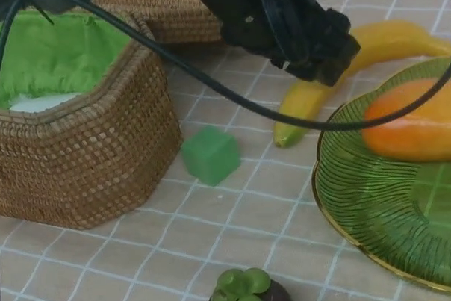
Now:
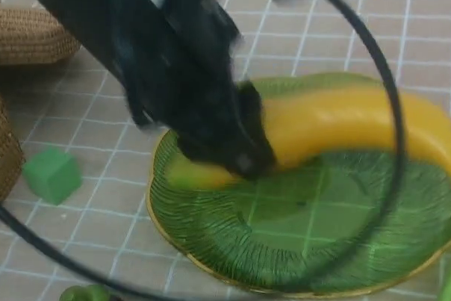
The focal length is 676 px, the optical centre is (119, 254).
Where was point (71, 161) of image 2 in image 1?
[230, 142]
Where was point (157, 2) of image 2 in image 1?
moved
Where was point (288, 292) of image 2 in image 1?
out of view
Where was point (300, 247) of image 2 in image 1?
out of view
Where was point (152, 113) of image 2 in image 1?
moved
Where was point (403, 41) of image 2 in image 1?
out of view
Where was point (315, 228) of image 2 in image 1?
out of view
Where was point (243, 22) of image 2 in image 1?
out of view
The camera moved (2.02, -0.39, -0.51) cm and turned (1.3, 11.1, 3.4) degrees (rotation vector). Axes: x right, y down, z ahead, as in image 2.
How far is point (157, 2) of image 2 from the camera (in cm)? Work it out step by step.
Match in image 1: it moved, so can't triangulate
Depth ≈ 34.9 cm
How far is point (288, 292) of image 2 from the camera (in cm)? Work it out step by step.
Match in image 1: out of view, so can't triangulate
Depth ≈ 48.7 cm
